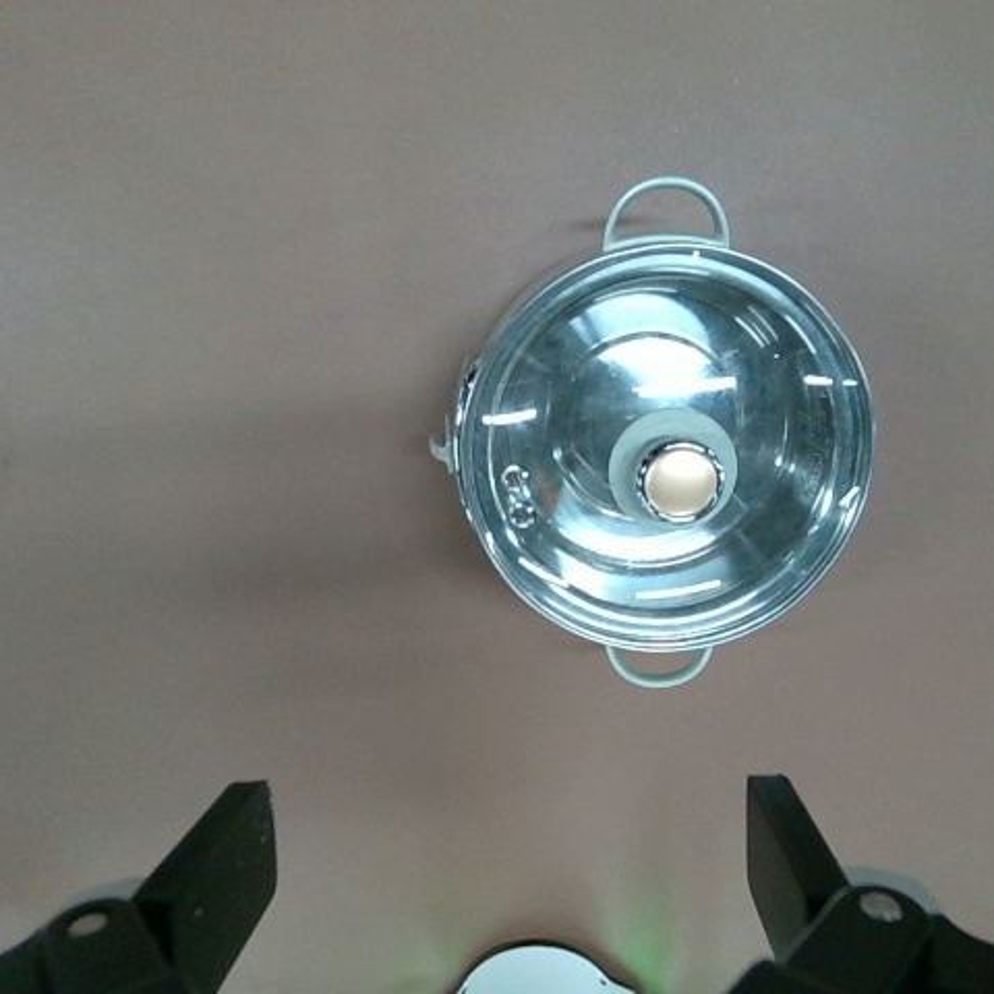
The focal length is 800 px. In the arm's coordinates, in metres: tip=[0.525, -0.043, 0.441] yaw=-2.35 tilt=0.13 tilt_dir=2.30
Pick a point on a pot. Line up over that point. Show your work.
Pot: at (657, 444)
Going straight down, the gripper lands at: (546, 452)
Gap right in the image ~ 0.060 m
Gap up in the image ~ 0.025 m
Image right, in the arm's axes = (cos(yaw), sin(yaw)) = (cos(-2.35), sin(-2.35)) = (-0.703, -0.711)
Image up, in the arm's axes = (-sin(yaw), cos(yaw)) = (0.711, -0.703)
Move = gap right * image right + gap up * image up = 0.060 * (-0.703, -0.711) + 0.025 * (0.711, -0.703) = (-0.024, -0.060) m
New position = tip + move = (0.525, -0.043) + (-0.024, -0.060) = (0.501, -0.103) m
Length of the move = sqrt((-0.024)**2 + (-0.060)**2) = 0.065 m
Lined up to begin with (within 0.02 m)? 0.065 >= 0.02, so no
